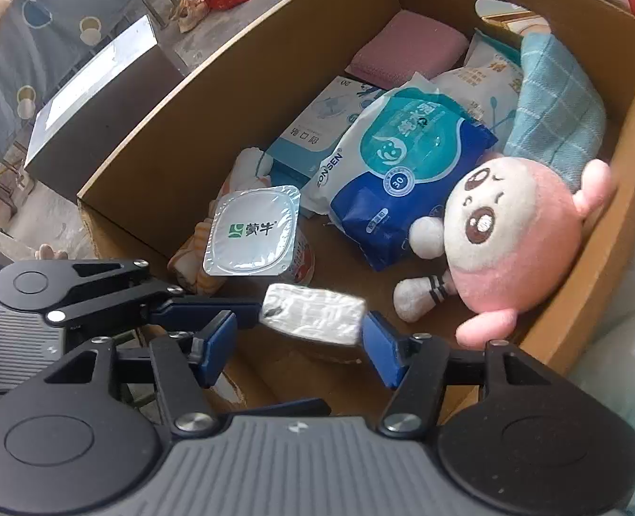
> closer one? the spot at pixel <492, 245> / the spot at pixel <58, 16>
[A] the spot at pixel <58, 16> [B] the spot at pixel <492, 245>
[B]
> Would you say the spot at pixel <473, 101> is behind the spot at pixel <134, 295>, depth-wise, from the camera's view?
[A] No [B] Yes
[B]
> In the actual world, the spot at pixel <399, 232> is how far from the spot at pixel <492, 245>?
7 centimeters
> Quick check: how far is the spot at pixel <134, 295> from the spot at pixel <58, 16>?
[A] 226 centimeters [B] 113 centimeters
[A]
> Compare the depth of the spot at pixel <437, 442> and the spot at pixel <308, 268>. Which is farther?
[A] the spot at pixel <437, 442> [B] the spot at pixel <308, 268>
[B]
